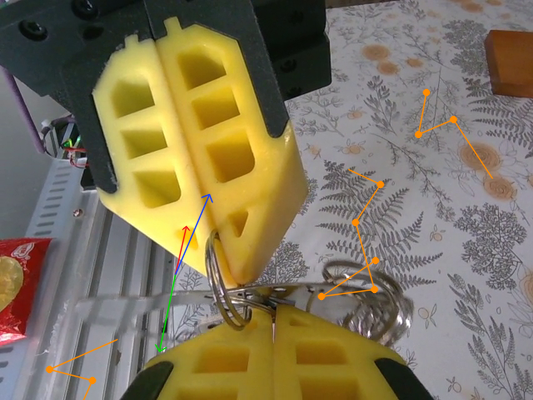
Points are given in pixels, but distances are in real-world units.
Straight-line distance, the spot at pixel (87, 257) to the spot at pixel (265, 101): 297 mm.
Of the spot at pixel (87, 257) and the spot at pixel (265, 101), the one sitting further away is the spot at pixel (87, 257).
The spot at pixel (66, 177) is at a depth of 367 mm.
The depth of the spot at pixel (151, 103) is 88 mm.
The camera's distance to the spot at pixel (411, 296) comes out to 263 mm.
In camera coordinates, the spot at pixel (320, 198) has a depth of 326 mm.
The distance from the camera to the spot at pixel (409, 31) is 487 mm.
